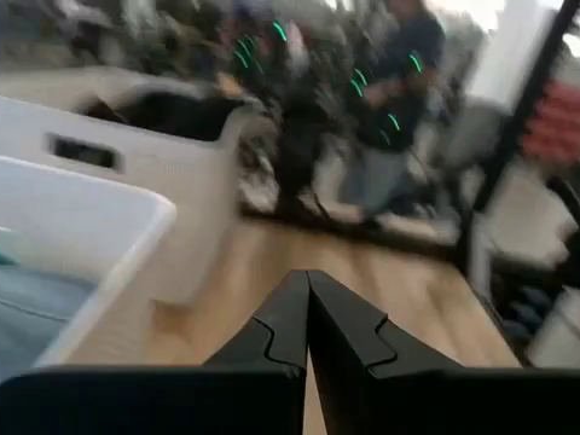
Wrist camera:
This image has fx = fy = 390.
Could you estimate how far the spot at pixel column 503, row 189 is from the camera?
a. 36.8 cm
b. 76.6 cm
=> b
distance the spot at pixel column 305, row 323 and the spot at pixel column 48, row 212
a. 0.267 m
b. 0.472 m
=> a
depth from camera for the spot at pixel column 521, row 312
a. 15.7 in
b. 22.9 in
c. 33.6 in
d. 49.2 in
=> c
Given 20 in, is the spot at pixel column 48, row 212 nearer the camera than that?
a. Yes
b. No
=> a
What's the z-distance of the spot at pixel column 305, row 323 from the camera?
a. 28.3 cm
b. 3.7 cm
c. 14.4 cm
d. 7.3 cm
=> d
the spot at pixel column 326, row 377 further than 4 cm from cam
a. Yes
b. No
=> a
